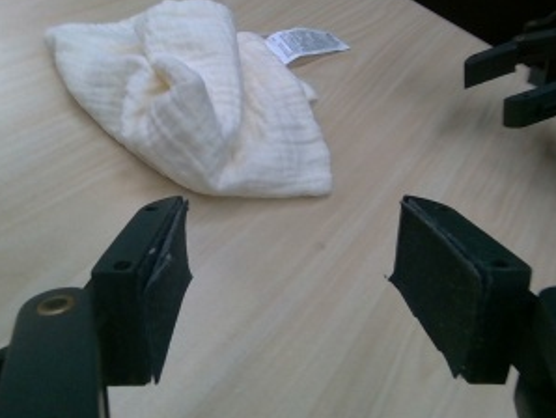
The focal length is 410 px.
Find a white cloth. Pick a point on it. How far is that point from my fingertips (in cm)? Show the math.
Where the fingertips would meet: at (288, 226), depth ≈ 11.4 cm
White cloth: at (180, 83), depth ≈ 19.9 cm
Ahead = object depth - fingertip depth = 19.9 - 11.4 = 8.5 cm
Right of the fingertips ≈ -4.6 cm
Down from the fingertips ≈ -6.5 cm
Straight-line distance = √(ahead² + right² + down²) = √(8.5² + (-4.6)² + (-6.5)²) = 11.6 cm
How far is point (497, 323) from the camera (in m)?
0.070
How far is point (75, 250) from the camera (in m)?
0.193
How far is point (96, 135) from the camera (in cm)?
23.9
